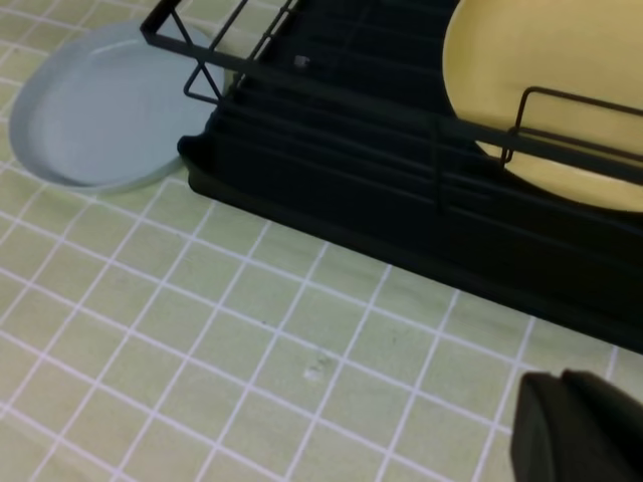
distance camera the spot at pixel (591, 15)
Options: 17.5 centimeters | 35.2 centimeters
35.2 centimeters
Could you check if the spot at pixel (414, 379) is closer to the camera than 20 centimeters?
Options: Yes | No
No
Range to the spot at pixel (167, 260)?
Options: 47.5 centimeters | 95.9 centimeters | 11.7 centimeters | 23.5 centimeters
47.5 centimeters
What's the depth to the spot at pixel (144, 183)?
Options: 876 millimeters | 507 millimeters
507 millimeters
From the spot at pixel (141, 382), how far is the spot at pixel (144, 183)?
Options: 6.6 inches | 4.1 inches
6.6 inches
